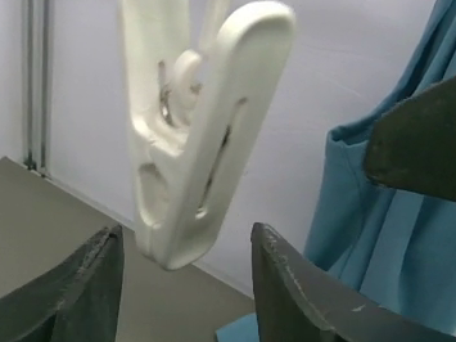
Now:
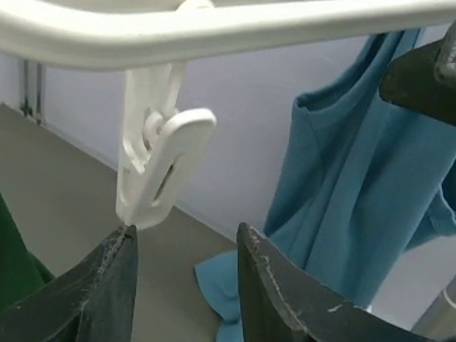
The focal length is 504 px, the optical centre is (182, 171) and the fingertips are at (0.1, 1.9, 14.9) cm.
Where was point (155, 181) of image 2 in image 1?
[201, 171]
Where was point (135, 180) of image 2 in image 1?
[168, 176]
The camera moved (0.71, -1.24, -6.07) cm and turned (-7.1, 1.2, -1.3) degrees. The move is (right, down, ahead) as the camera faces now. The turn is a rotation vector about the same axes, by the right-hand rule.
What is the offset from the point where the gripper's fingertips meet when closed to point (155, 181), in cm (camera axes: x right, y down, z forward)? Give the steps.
In image 1: (201, 171)
Lens distortion: small
Without the rotation = (201, 171) rotated by (7.1, -1.2, 1.3) degrees = (191, 109)
Parallax in y = 109 - 181 = -72 px
Pixels from centre = 109 - 171 = -62 px
Depth = (focal length * move down - pixels from centre * move ahead) / parallax = (504 * (-1.24) - (-62) * (-6.07)) / (-72) = (-624.96 - 376.34) / (-72) = -1001.3 / (-72) = 13.9 cm
Right of the camera = (x - centre x) * depth / focal length = (155 - 182) * 13.9 / 504 = -0.7 cm
Down from the camera = (y - centre y) * depth / focal length = (181 - 171) * 13.9 / 504 = 0.3 cm
From the fingertips = (right, down, depth) - fingertips = (-0.7, 0.3, 13.9) - (0.1, 1.9, 14.9) = (-0.8, -1.6, -1.0) cm
Between the fingers? no
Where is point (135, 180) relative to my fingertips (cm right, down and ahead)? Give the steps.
In image 1: (168, 176)
Lens distortion: small
Without the rotation = (168, 176) rotated by (7.1, -1.2, 1.3) degrees = (158, 113)
Parallax in y = 113 - 180 = -67 px
Pixels from centre = 113 - 171 = -58 px
Depth = (focal length * move down - pixels from centre * move ahead) / parallax = (504 * (-1.24) - (-58) * (-6.07)) / (-67) = (-624.96 - 352.06) / (-67) = -977.02 / (-67) = 14.6 cm
Right of the camera = (x - centre x) * depth / focal length = (135 - 182) * 14.6 / 504 = -1.4 cm
Down from the camera = (y - centre y) * depth / focal length = (180 - 171) * 14.6 / 504 = 0.3 cm
From the fingertips = (right, down, depth) - fingertips = (-1.4, 0.3, 14.6) - (0.1, 1.9, 14.9) = (-1.5, -1.6, -0.3) cm
Between the fingers? maybe
